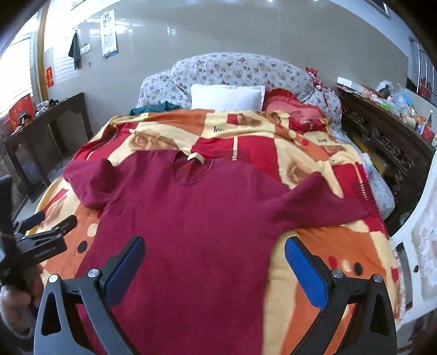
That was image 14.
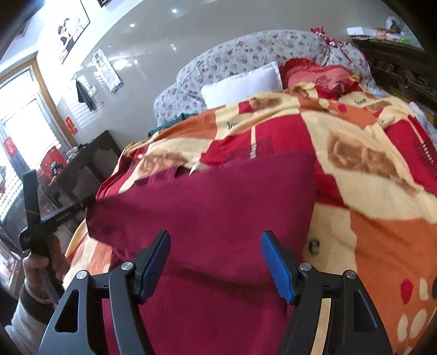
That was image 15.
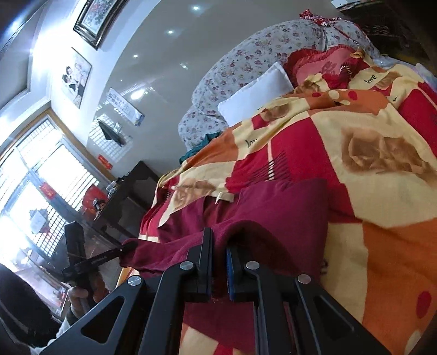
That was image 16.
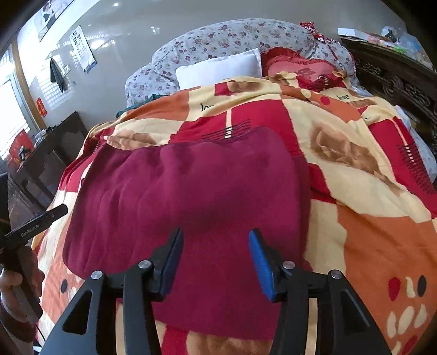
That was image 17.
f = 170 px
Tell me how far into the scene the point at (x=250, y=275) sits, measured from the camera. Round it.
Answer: Roughly 5 inches
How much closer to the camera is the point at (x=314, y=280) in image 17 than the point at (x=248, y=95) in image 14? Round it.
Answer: 28 inches
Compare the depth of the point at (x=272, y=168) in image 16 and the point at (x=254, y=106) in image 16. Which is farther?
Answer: The point at (x=254, y=106) in image 16
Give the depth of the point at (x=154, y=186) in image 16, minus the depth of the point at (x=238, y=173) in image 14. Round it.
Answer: 67 inches
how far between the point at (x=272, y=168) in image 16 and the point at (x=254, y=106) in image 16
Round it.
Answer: Roughly 18 inches
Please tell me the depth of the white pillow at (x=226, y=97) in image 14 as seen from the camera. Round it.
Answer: Roughly 30 inches
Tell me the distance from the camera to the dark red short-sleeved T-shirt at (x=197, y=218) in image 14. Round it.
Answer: Roughly 12 inches
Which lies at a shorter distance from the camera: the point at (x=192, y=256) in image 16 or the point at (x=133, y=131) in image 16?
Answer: The point at (x=192, y=256) in image 16
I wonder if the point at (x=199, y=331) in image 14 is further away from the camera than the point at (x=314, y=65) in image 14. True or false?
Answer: False
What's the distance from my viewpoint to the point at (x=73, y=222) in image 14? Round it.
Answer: Roughly 7 inches
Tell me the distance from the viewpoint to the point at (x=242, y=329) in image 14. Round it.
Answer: Roughly 7 inches
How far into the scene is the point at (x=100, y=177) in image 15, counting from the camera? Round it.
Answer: Roughly 81 inches
